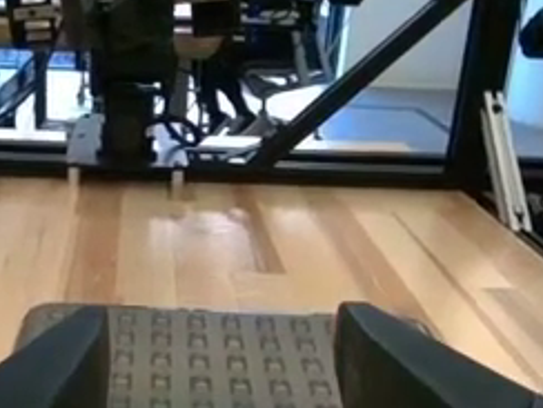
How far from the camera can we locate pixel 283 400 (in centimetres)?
30.3

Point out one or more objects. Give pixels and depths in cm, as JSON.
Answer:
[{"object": "box", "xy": [210, 362], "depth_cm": 32.3}]

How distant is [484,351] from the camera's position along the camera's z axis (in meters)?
0.494

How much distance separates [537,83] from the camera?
4.503 m

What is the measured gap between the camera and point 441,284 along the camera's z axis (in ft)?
1.924

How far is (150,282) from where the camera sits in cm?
53.5

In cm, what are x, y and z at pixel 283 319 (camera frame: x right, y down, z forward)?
(0.5, 5.8, 36.7)

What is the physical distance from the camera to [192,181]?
76.3 centimetres

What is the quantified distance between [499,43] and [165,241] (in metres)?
0.417

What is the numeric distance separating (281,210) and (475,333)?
0.245 m

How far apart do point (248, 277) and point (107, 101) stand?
0.275 m

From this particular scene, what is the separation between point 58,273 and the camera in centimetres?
52.9

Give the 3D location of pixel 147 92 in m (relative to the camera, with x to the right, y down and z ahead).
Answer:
(-0.127, -0.113, 0.725)

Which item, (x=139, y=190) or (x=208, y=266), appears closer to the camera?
(x=208, y=266)

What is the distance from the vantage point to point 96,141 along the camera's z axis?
0.768m

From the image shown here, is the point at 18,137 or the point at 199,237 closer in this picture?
the point at 199,237

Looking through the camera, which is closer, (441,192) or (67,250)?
(67,250)

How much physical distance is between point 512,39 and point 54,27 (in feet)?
1.558
